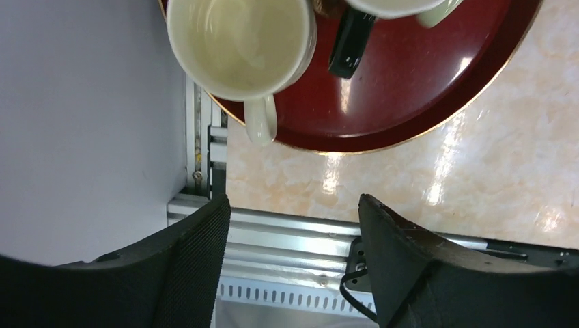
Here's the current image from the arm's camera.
Which one is less deep in the scene, the surface at (x=61, y=18) or the surface at (x=522, y=251)? Tell me briefly.

The surface at (x=61, y=18) is closer to the camera.

Which one is less deep in the scene, the surface at (x=417, y=99) or the surface at (x=418, y=247)? Tell me briefly.

The surface at (x=418, y=247) is closer to the camera.

Which one is less deep in the scene, the surface at (x=510, y=50) or the surface at (x=301, y=252)? Tell me briefly.

The surface at (x=510, y=50) is closer to the camera.

what depth is the surface at (x=315, y=95) at
Tell me briefly.

278 millimeters, roughly.

Measure the surface at (x=301, y=252) to the surface at (x=418, y=247), straight line. Tell me briefly.

I'd say 276 millimeters.

Please give distance of the surface at (x=315, y=95) from the surface at (x=417, y=99). Tell me briefly.

It comes to 95 millimeters.

